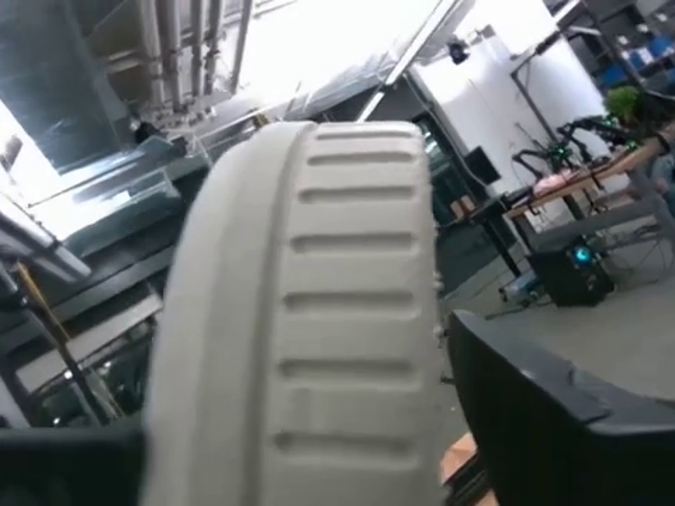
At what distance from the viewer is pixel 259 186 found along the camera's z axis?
9.1 cm

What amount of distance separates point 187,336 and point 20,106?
2.473 m

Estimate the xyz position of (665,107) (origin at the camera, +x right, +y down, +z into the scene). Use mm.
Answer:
(2436, -1078, 3324)

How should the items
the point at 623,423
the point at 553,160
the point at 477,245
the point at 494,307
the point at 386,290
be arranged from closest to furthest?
the point at 623,423 < the point at 386,290 < the point at 553,160 < the point at 494,307 < the point at 477,245

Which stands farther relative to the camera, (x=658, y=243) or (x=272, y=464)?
(x=658, y=243)

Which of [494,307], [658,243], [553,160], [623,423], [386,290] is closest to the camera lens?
[623,423]

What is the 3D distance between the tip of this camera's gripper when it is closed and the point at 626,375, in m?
2.778

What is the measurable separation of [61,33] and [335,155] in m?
2.152

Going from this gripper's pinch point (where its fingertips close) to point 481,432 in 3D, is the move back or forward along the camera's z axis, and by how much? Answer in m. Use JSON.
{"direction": "back", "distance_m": 0.020}

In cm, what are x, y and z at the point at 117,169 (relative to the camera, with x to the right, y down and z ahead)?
(-166.0, -63.2, 344.7)

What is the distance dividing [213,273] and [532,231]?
4.246m

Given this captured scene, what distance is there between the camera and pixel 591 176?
315.0cm

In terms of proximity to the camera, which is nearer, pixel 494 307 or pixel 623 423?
pixel 623 423

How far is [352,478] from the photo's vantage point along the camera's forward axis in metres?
0.069

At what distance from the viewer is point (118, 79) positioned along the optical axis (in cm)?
287.3

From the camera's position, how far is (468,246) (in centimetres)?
531.7

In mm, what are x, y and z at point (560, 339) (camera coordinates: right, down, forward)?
(1579, 612, 3214)

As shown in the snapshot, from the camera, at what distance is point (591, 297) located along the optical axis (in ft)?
11.099

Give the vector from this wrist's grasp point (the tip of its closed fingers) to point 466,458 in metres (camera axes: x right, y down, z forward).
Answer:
(0.221, 0.354, 0.712)

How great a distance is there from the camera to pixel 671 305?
2.741 m

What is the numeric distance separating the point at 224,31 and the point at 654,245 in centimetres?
351.6

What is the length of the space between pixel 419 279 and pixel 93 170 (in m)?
3.747

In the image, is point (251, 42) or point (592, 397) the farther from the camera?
point (251, 42)

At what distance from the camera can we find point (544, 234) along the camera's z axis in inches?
150.06

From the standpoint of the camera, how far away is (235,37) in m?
3.199

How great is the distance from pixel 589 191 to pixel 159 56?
3286 millimetres

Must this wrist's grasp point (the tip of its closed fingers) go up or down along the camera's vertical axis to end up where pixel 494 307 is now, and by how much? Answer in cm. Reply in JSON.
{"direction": "down", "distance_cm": 53.5}
